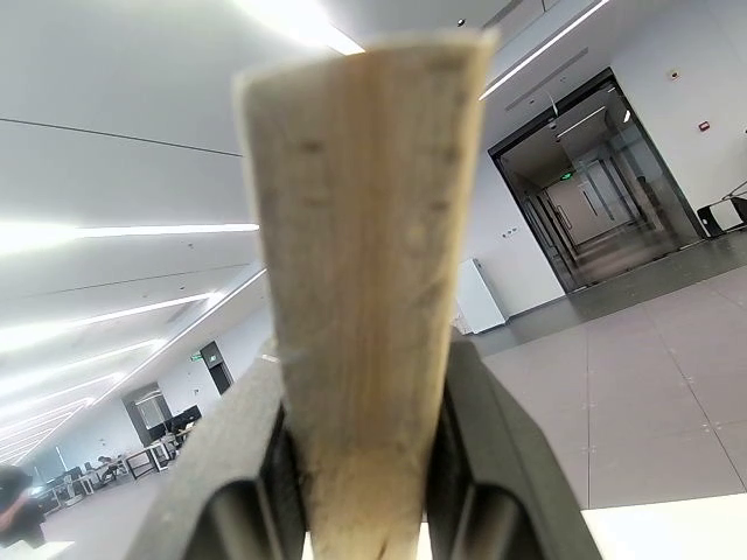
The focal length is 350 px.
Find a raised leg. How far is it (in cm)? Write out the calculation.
Position in the image: (361, 292)
Edges: (304, 486), (371, 47)
Apparent size = sqrt((371 - 304)**2 + (486 - 47)**2) = 444 px
Physical size ~ 6.7 cm
Depth = focal length * physical size / apparent size = 350 * 6.7 / 444 = 5.3 cm
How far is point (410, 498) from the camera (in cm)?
6.6
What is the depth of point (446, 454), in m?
0.058
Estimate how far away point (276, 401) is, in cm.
6.3
